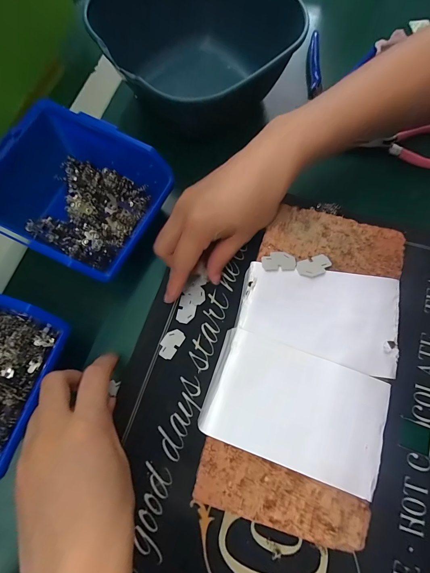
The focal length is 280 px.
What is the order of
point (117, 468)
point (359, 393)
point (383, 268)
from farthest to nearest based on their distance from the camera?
1. point (383, 268)
2. point (359, 393)
3. point (117, 468)

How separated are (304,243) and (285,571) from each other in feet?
0.802

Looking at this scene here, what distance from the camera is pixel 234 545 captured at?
0.681 ft

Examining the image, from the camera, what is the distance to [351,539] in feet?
0.553

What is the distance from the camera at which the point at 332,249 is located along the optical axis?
0.727 feet

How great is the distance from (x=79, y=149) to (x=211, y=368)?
24.3 cm

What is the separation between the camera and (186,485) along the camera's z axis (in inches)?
8.48

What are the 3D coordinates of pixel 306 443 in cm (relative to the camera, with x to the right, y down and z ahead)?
(6.0, 10.4, 18.3)

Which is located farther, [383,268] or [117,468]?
[383,268]

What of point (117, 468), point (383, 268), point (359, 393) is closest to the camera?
point (117, 468)

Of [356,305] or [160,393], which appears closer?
[356,305]

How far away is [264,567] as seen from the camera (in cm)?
20.3

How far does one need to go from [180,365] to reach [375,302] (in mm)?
163

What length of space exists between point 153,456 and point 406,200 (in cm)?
34.7

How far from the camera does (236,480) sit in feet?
0.584

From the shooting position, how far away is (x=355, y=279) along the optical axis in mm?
213

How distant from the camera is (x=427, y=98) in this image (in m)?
0.223

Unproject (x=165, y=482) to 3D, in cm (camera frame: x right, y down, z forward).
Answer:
(-3.9, 15.3, 21.6)

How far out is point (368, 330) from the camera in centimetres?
20.1

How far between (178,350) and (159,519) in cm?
12.6

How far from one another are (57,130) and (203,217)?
0.177m

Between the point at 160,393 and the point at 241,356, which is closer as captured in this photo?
the point at 241,356

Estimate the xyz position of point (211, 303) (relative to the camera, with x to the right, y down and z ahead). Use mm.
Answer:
(-3, 16, 255)
